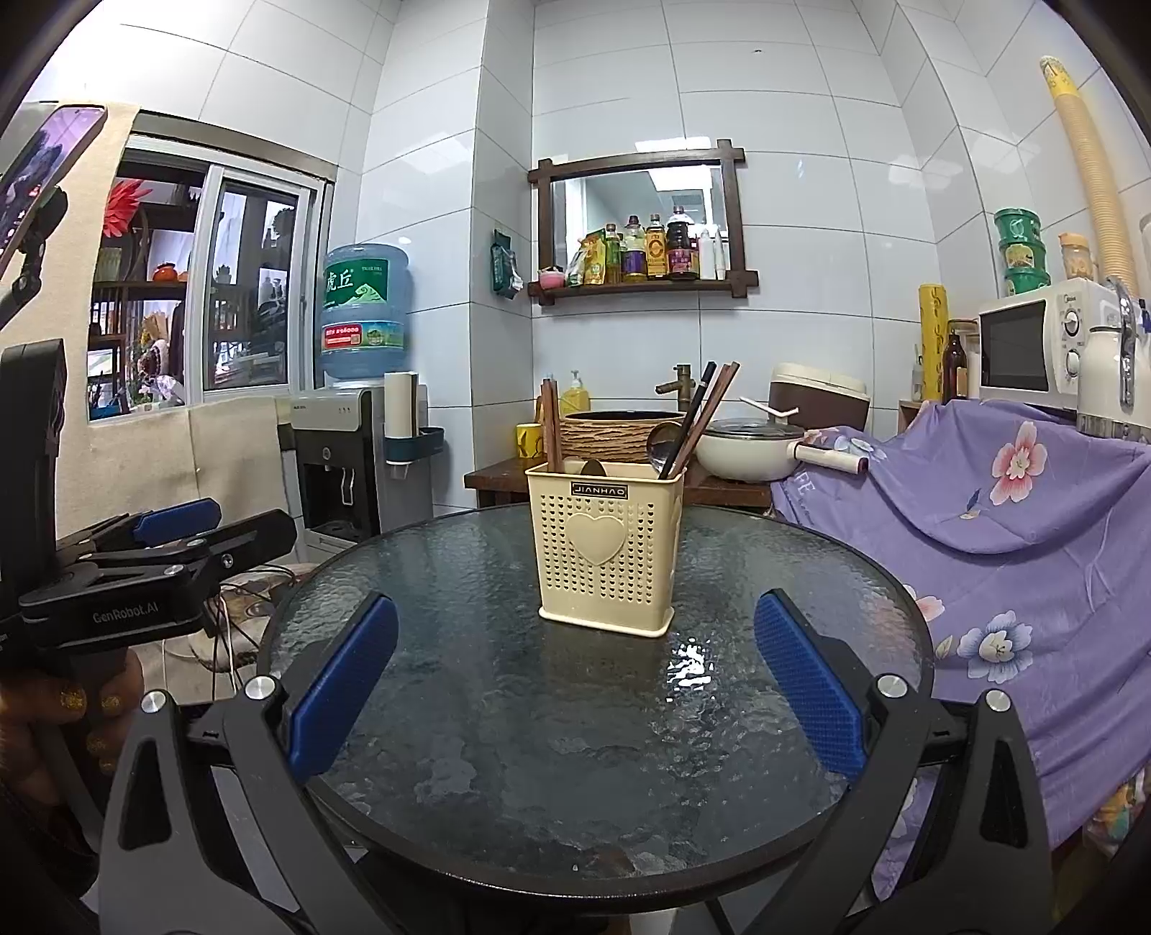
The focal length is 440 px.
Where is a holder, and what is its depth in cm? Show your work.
Position in the image: (606, 551)
Opposite edges: (535, 543), (677, 552)
Span in the image = sqrt((677 - 535)^2 + (552 - 543)^2) = 142 px
Physical span: about 13.7 cm
Distance = focal length * physical span / span in the image = 440 * 13.7 / 142 = 42.5 cm
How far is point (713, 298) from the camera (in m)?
1.33
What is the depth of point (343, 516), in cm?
113.8
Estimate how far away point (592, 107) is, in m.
1.31
